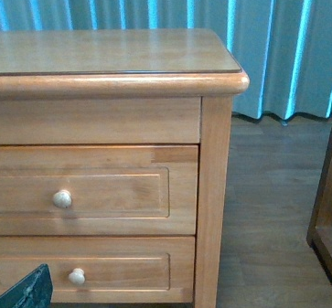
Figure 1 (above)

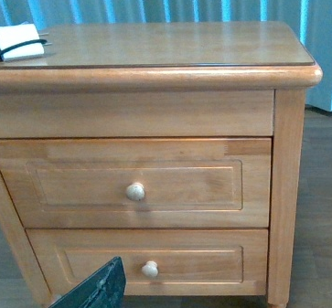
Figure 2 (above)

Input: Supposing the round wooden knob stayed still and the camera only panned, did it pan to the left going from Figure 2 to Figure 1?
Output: No
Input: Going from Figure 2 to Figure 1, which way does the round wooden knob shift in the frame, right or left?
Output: Left
